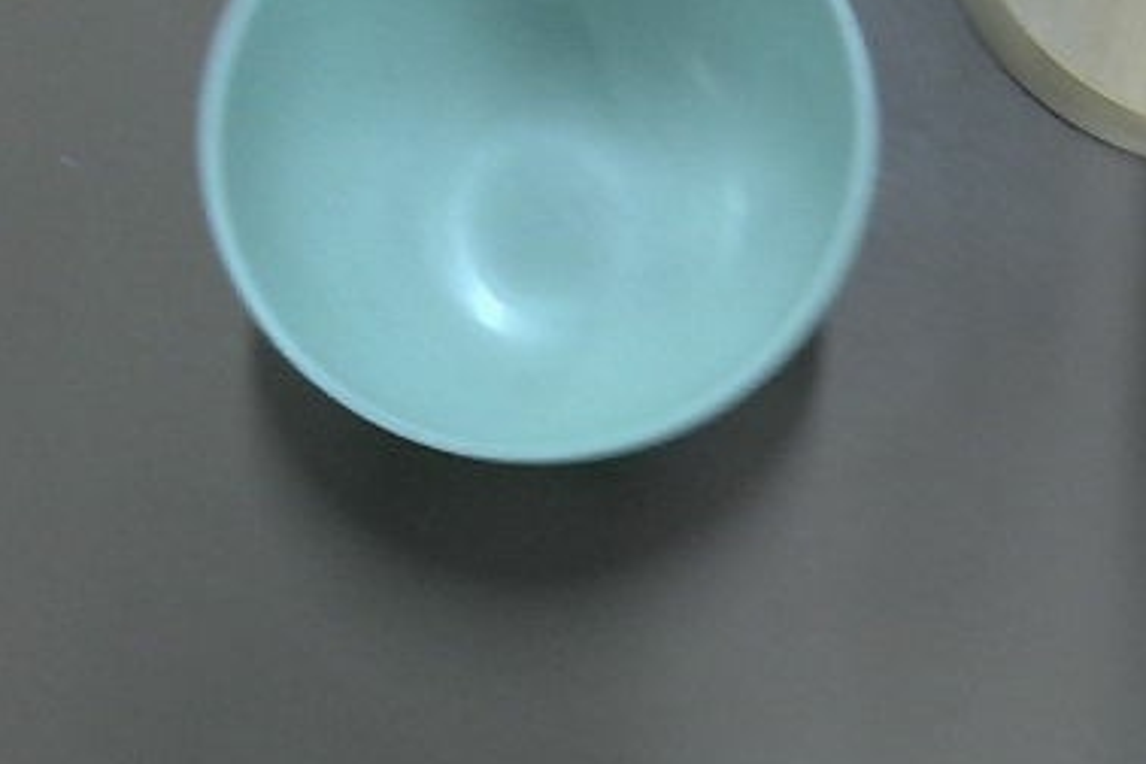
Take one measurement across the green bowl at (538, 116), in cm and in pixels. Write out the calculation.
True size ≈ 13.5 cm
Opposite edges: (198, 144), (874, 144)
Size in the image = 874 - 198 = 676 px
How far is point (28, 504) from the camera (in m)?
0.330
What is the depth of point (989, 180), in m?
0.340
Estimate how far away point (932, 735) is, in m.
0.333
